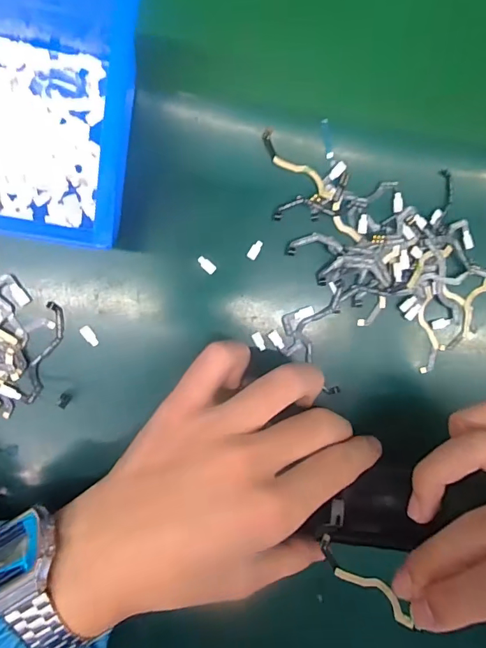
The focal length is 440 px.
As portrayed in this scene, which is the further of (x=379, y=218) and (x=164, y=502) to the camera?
(x=379, y=218)

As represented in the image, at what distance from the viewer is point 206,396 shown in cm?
20.8

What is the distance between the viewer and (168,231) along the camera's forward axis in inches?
9.18

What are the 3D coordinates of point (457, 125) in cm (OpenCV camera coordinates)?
(19.4, -17.9, 40.0)

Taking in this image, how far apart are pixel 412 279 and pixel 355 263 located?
0.03 metres

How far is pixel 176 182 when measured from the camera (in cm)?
22.8

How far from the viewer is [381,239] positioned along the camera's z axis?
0.25 metres

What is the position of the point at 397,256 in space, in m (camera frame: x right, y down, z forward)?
(0.088, -0.038, 0.251)

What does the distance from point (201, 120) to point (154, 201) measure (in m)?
0.05

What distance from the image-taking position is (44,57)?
21.3cm

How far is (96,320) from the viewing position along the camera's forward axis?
0.767ft

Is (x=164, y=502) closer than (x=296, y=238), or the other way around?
(x=164, y=502)

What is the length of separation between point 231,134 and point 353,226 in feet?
0.27

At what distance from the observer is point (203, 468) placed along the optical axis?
0.19 metres

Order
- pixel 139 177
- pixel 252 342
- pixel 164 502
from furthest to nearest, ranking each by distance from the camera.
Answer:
pixel 252 342
pixel 139 177
pixel 164 502

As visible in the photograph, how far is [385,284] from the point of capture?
25.0 cm

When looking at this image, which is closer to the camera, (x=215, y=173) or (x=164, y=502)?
(x=164, y=502)

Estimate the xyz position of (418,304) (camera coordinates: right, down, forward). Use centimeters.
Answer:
(10.1, -1.1, 25.6)

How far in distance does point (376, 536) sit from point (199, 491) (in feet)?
0.43

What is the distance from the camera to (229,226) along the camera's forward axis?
238mm

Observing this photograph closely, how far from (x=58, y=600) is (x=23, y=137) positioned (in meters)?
0.21

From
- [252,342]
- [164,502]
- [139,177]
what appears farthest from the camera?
[252,342]

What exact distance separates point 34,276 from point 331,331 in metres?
0.16
